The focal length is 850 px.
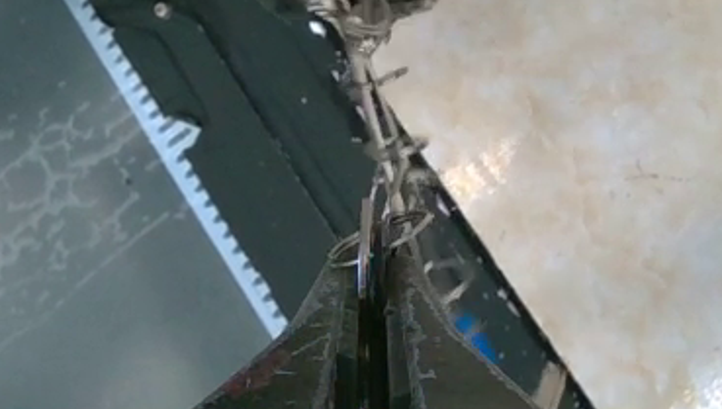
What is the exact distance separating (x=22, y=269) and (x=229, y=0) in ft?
0.712

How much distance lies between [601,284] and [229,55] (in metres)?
0.250

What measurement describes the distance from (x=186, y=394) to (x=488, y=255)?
20.0cm

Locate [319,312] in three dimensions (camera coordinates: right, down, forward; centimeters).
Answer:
(-0.5, 1.4, 11.2)

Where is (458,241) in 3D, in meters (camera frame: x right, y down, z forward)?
(0.054, 0.020, 0.468)

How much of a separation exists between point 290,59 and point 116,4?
0.120 metres

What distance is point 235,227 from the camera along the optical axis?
1.645 feet

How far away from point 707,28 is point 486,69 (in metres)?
0.117

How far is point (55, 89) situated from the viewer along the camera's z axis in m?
0.538

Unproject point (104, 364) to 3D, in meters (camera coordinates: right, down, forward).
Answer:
(-0.157, 0.098, 0.534)

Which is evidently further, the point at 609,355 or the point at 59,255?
the point at 59,255

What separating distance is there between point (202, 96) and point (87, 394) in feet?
0.652

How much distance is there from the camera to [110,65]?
20.70 inches

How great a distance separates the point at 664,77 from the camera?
1.414ft

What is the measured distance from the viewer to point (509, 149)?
1.503 ft

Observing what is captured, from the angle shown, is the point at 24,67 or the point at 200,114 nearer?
the point at 200,114

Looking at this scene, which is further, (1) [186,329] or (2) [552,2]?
(1) [186,329]

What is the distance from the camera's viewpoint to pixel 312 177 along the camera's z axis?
0.490 metres

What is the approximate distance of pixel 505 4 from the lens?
0.455 meters

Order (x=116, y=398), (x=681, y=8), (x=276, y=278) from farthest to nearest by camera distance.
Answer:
(x=116, y=398) → (x=276, y=278) → (x=681, y=8)

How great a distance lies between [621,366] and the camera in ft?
1.460

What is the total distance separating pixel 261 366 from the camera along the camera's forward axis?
0.308 feet

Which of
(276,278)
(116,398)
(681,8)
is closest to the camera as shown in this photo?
(681,8)
